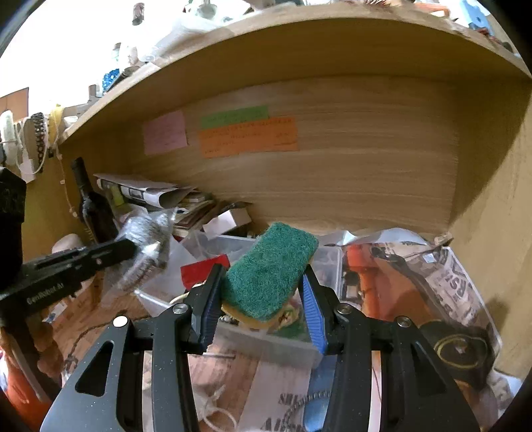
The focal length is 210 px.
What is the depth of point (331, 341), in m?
0.062
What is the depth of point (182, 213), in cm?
36.1
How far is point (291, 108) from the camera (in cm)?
31.2
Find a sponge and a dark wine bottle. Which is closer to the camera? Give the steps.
Sponge: pixel (261, 281), depth ≈ 10.6 cm
Dark wine bottle: pixel (95, 209), depth ≈ 29.1 cm
Compare the depths: 10.6 < 29.1
Closer: sponge
